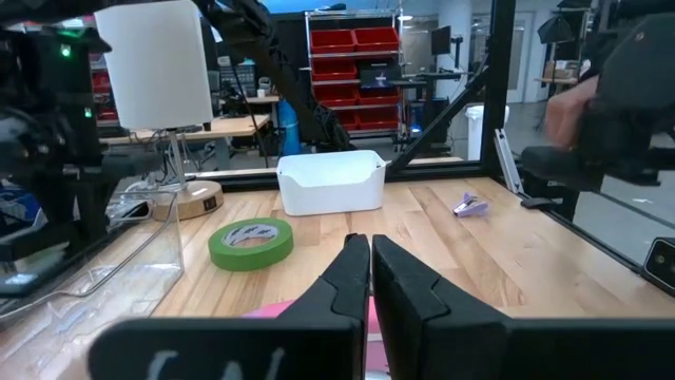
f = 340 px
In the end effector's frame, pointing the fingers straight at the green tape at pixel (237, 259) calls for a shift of 0.146m left and 0.179m down.
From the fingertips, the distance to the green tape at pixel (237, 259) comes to 0.376m.
